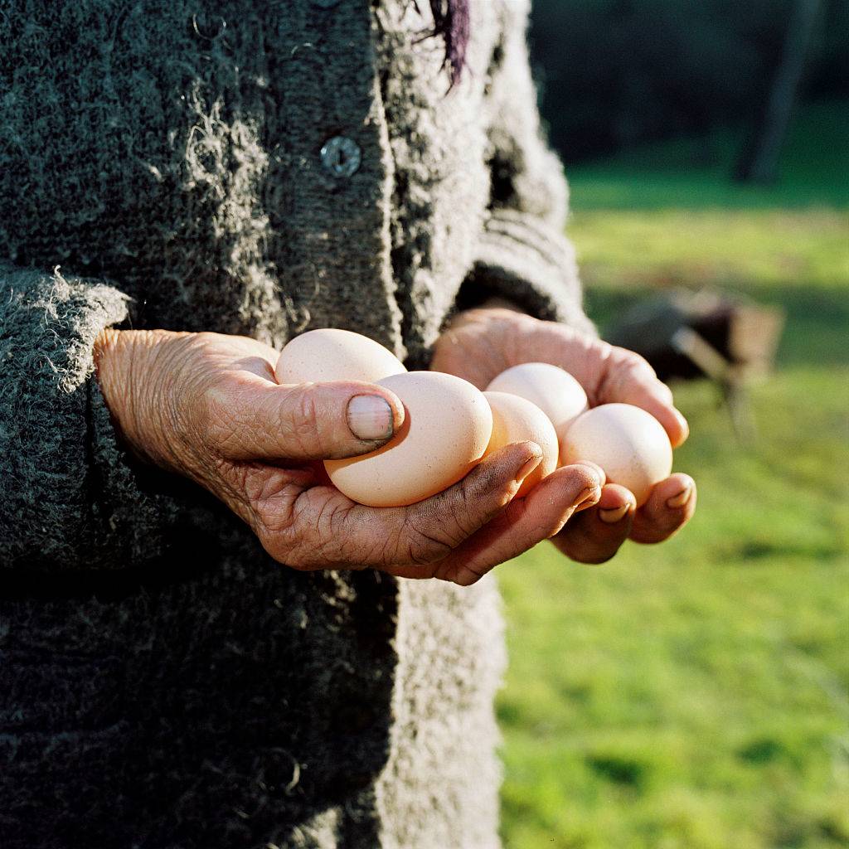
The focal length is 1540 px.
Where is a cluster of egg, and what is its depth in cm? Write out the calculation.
Position in the image: (475, 424)
Edges: (278, 380), (669, 452)
Span in pixels = √((669 - 278)² + (452 - 380)²) = 398 px
Actual span ≈ 13.3 cm
Depth = focal length × actual span / span in pixels = 1540 × 13.3 / 398 = 51.5 cm
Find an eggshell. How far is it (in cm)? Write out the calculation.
Position in the image: (419, 443)
Edges: (353, 499), (479, 390)
Span in pixels = √((479 - 353)² + (499 - 390)²) = 167 px
Actual span ≈ 5.5 cm
Depth = focal length × actual span / span in pixels = 1540 × 5.5 / 167 = 50.7 cm
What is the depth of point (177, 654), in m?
0.530
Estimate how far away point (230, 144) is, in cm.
51.0
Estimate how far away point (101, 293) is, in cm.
49.7
